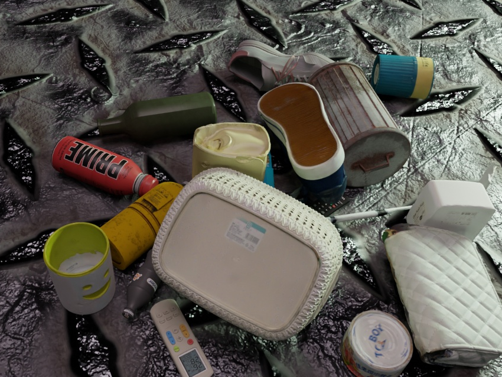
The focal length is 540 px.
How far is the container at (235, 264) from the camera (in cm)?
69.9
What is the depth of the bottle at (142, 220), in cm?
81.6
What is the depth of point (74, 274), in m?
0.69
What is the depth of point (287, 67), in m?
1.01
